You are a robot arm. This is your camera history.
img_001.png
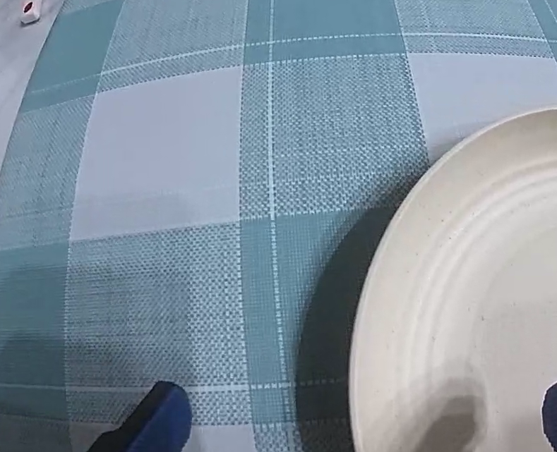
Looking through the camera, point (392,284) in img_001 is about 121 mm away.
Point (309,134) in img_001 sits 169 mm from the camera.
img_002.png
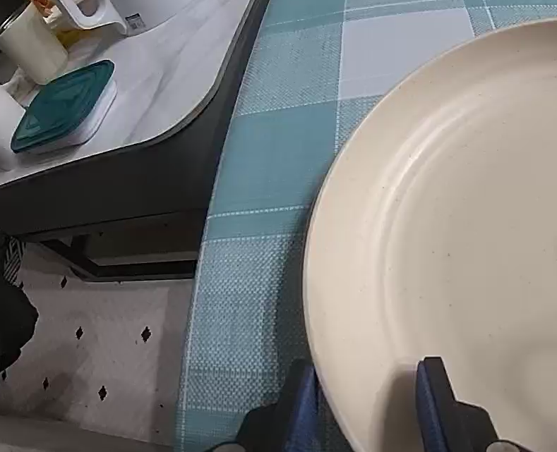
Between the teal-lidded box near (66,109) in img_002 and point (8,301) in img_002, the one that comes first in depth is point (8,301) in img_002.
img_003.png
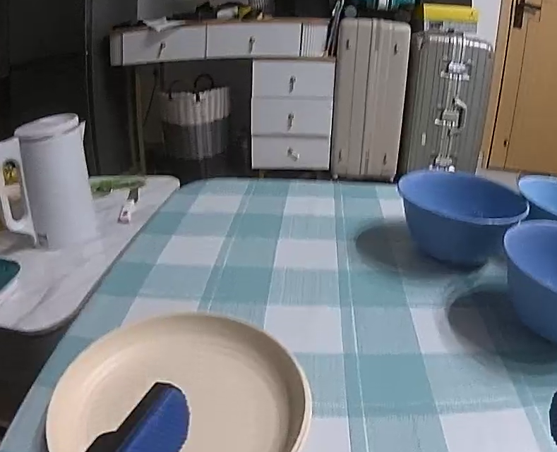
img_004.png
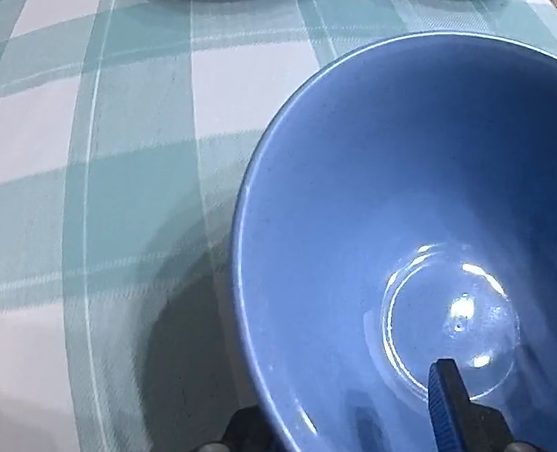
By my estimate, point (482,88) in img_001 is 167 mm from the camera.
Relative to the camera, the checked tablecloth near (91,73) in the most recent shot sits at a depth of 249 mm.
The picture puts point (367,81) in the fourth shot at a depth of 127 mm.
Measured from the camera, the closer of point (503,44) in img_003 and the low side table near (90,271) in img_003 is the low side table near (90,271) in img_003.
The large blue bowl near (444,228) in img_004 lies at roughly 166 mm from the camera.
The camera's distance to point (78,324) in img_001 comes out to 156 mm.
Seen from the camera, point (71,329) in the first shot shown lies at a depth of 156 mm.
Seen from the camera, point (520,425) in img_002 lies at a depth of 101 mm.
